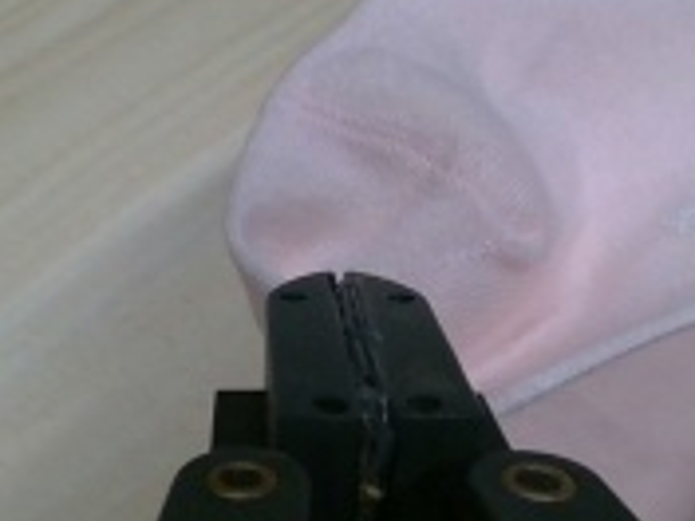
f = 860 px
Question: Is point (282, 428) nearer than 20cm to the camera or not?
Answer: Yes.

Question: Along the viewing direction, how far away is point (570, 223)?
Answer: 12.2cm.

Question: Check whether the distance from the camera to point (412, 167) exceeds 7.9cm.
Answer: Yes.

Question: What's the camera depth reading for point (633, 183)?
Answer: 12.3cm.

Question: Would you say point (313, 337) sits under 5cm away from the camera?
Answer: No.

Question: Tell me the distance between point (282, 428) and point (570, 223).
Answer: 6.0cm.

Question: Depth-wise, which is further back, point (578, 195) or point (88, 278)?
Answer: Point (88, 278).

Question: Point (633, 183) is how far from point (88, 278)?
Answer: 11.4cm.

